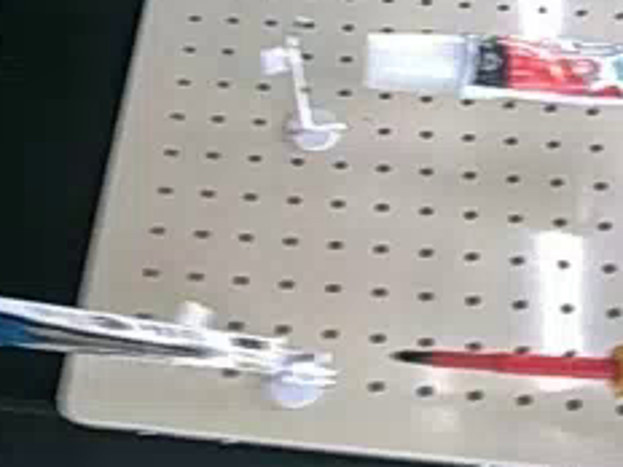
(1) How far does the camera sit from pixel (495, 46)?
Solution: 33.5 cm.
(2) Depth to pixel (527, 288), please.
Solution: 39.7 cm.
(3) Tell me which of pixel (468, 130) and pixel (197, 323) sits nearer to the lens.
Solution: Pixel (197, 323).
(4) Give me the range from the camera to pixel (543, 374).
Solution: 30.3 cm.
